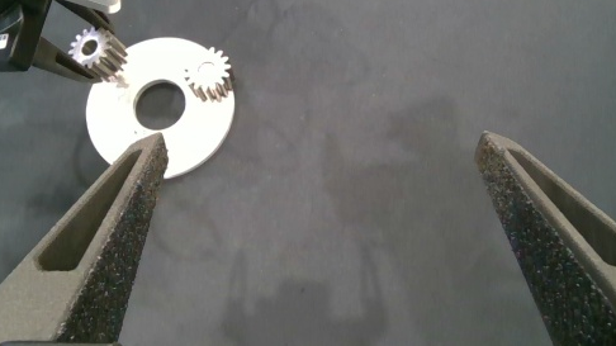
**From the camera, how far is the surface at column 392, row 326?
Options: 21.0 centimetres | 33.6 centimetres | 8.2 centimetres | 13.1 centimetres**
33.6 centimetres

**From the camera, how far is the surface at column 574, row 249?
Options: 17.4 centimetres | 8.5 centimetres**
8.5 centimetres

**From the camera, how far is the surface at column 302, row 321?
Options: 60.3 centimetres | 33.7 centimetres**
33.7 centimetres

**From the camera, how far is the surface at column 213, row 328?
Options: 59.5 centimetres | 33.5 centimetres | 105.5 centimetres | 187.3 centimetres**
33.5 centimetres

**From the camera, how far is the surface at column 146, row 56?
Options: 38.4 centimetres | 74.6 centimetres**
38.4 centimetres

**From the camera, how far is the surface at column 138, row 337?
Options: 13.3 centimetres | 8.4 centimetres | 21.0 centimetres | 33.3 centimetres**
33.3 centimetres

